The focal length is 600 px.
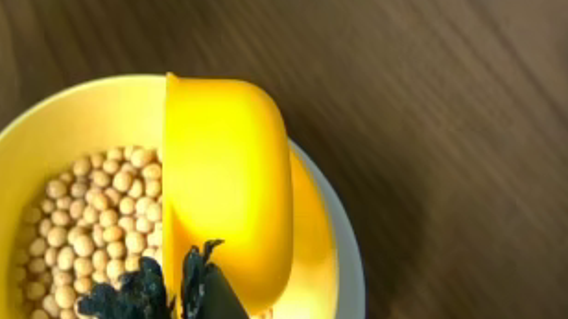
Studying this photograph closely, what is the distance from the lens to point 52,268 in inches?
8.14

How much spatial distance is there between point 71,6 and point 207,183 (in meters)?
0.204

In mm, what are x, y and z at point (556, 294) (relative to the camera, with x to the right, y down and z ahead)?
(110, 55, 282)

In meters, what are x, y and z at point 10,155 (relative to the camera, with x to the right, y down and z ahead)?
(-0.090, -0.001, 0.187)

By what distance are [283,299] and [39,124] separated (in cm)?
9.6

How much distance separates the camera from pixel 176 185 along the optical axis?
0.424 feet

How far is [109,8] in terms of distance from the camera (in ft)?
0.968

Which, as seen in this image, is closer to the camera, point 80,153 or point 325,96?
point 80,153

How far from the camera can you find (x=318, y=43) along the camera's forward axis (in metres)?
0.305

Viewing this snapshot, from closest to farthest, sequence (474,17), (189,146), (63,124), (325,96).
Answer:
1. (189,146)
2. (63,124)
3. (325,96)
4. (474,17)

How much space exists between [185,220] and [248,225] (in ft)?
0.045

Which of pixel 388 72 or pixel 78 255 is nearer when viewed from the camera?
pixel 78 255

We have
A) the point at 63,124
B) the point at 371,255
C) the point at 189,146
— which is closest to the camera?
the point at 189,146

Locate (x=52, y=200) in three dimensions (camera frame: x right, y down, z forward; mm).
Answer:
(-85, 15, 211)

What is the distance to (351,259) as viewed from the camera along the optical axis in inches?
9.27

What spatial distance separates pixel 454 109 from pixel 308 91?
0.068 m

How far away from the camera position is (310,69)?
300 mm

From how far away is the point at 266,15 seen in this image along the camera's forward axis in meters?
0.306

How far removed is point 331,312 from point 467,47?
187mm

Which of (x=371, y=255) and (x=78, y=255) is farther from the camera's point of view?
(x=371, y=255)

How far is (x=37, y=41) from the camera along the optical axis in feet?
0.927

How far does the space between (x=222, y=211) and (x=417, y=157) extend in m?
0.178

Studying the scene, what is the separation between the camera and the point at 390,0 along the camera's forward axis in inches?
12.59
